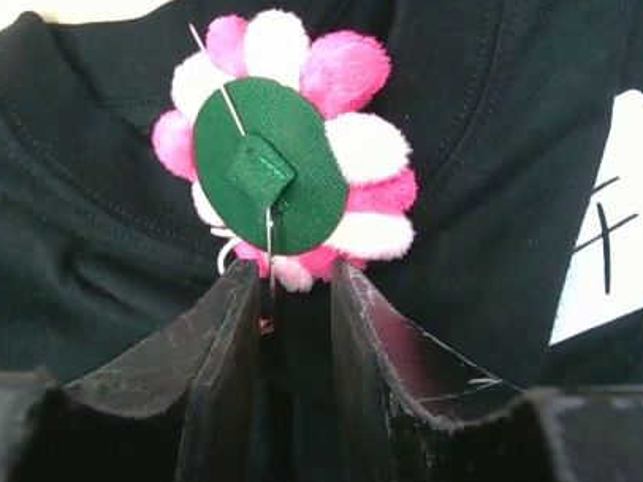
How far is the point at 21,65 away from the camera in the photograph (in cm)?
15.3

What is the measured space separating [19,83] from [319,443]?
12.0cm

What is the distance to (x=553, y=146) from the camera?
0.479 ft

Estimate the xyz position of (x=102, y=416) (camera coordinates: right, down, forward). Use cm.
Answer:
(-1.4, 1.1, 4.1)

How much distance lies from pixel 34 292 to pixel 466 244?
117 mm

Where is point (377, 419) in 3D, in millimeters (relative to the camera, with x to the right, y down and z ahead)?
(7, 21, 77)

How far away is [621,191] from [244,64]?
9.4 cm

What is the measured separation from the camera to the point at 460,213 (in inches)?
5.82

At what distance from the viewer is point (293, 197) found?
5.46 inches

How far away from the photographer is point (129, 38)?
0.548ft

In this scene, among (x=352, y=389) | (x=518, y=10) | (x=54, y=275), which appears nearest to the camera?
(x=352, y=389)

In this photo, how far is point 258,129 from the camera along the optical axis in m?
0.137

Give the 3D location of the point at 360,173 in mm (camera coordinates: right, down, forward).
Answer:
(8, -14, 130)

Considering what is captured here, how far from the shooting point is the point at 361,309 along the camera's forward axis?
0.357 feet

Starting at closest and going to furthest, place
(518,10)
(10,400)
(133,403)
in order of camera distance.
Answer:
1. (10,400)
2. (133,403)
3. (518,10)

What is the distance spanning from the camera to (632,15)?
146mm

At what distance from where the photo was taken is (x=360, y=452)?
0.322 ft

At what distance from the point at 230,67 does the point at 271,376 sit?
0.077m

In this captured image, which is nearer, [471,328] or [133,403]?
[133,403]

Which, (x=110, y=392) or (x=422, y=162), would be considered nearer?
(x=110, y=392)

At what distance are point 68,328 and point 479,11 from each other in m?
0.134

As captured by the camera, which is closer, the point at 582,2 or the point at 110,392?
the point at 110,392

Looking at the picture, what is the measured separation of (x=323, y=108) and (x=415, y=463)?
0.298 ft
